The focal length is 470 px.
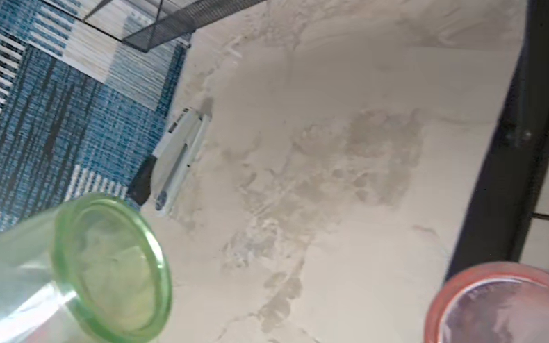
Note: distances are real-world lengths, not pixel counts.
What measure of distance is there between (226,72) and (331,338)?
1.259 ft

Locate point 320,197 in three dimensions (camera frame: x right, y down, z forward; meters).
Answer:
(0.036, 0.023, 0.479)

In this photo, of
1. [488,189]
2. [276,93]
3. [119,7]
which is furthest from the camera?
[119,7]

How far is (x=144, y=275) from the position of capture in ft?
0.638

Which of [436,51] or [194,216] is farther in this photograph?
[194,216]

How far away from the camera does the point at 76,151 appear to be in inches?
28.65

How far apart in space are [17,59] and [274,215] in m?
0.471

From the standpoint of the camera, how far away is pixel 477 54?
0.427 metres

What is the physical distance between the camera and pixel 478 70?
1.378 feet

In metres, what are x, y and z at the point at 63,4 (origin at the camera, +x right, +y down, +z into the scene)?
(-0.345, -0.263, 0.715)

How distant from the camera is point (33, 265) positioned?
15.8cm

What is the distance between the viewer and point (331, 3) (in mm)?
570

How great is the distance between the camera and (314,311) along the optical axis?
0.438 meters

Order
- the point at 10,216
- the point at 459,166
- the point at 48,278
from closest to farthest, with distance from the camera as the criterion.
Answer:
the point at 48,278 → the point at 459,166 → the point at 10,216

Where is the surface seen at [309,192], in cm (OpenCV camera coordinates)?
(2.8, 1.9, 48.9)

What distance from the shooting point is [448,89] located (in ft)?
1.415

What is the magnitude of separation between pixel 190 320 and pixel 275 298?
130 millimetres

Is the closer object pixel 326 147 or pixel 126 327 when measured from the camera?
pixel 126 327

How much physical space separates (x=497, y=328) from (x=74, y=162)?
0.648 m

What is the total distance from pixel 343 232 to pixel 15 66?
54.1 centimetres

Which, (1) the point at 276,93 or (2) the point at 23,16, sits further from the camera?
(2) the point at 23,16

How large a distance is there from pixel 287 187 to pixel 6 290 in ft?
1.213

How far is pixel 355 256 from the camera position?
430 millimetres
